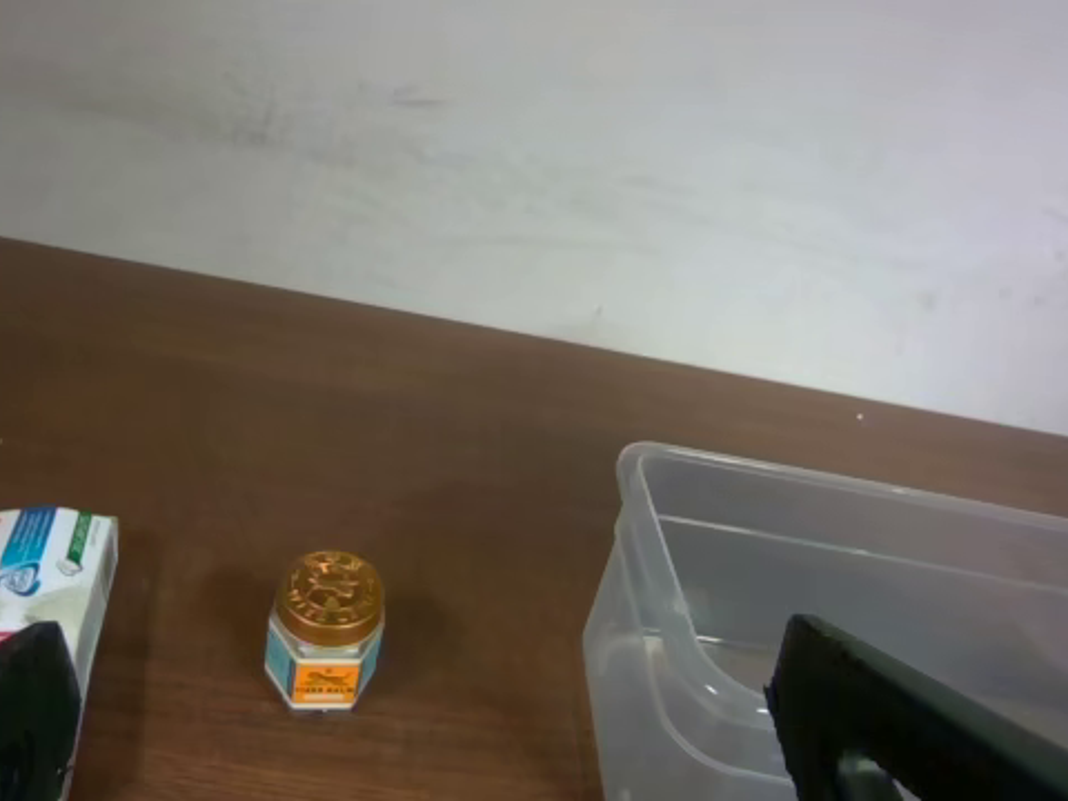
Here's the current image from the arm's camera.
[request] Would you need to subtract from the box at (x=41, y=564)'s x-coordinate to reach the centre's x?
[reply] no
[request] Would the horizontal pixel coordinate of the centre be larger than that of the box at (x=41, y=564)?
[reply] yes
